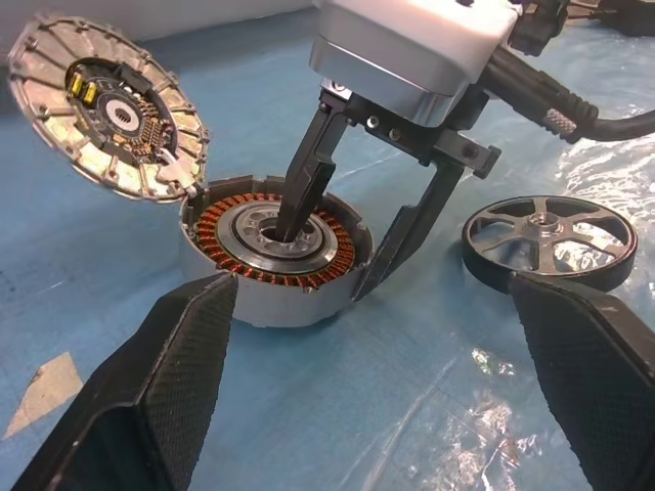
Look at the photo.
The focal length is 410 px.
Input: What's the depth of the spot at pixel (338, 344) in this frame (centimetres)? No need to be exact. Don't use digits.
Output: nineteen centimetres
Input: Could you estimate how far the lid at pixel (107, 117) is from the camera (centimetres)? No need to be exact. Don't use digits.
Output: seventeen centimetres
Input: How far away does the spot at pixel (588, 270) sit from the point where this was shot (centimetres)? No need to be exact. Don't use digits.
Output: nineteen centimetres
Input: Give me the depth of the motor housing at pixel (269, 258). In centimetres, please. No need to be exact. Don't use digits.
Output: eighteen centimetres
Input: Say the depth of the spot at pixel (342, 274). In centimetres, please. No need to be exact. Don't use digits.
Output: eighteen centimetres
